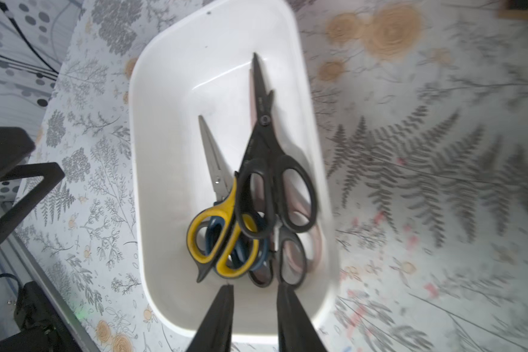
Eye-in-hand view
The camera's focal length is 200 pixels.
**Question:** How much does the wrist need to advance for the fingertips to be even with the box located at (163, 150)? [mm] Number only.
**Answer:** 138

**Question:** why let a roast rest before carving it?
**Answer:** Resting lets the juices settle back into the meat so fewer run out when you cut it.

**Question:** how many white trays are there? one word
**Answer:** One

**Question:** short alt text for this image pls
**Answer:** Scissors in a white tray on a fern-print tablecloth

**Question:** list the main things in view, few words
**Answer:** scissors, white plastic tray, patterned tablecloth, gripper fingers

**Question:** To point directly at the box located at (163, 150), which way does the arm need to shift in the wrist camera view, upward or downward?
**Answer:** up

